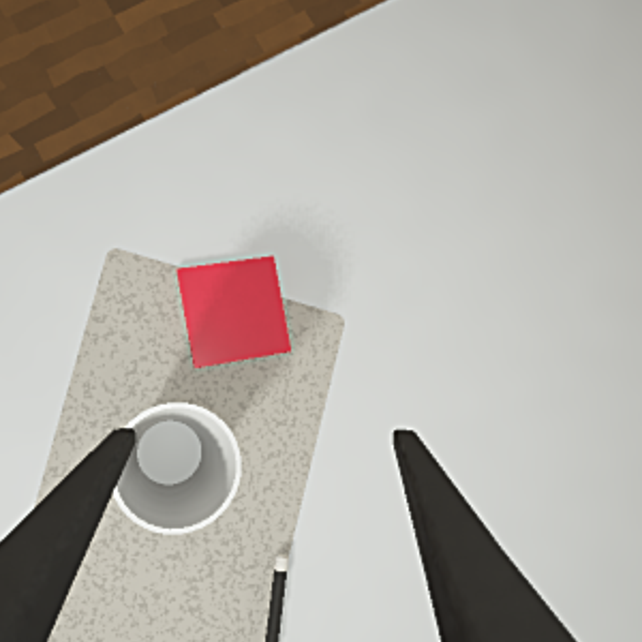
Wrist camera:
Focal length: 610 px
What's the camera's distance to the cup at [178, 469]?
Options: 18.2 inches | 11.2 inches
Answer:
18.2 inches
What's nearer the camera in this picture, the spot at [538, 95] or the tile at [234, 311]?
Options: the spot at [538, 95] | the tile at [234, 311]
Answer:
the tile at [234, 311]
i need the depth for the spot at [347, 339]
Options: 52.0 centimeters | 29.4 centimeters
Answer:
52.0 centimeters
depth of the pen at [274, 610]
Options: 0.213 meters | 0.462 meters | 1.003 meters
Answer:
0.462 meters
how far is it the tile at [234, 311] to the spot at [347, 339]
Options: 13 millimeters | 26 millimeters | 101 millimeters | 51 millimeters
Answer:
101 millimeters
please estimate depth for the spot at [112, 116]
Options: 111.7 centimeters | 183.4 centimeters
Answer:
111.7 centimeters
